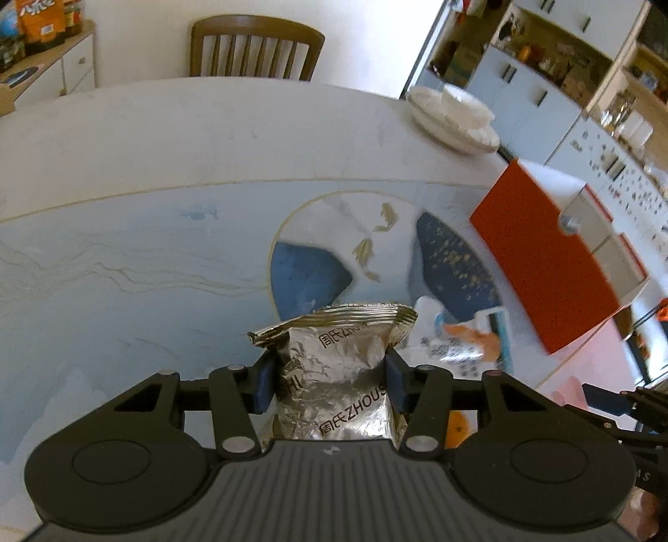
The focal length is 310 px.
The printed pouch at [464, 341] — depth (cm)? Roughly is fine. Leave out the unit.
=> 25
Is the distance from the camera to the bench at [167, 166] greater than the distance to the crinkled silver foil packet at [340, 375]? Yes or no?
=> Yes.
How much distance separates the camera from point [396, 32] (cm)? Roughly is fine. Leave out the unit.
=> 98
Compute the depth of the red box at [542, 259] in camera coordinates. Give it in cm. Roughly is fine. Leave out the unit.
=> 29
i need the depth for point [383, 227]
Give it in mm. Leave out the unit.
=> 325
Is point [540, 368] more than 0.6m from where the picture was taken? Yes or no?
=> No.
